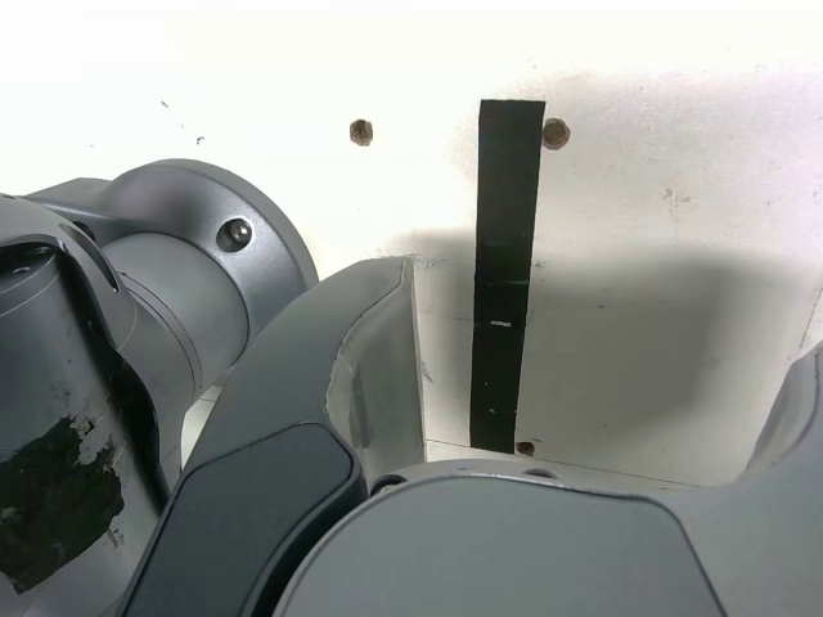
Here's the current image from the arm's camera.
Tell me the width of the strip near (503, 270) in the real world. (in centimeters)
2.0 cm

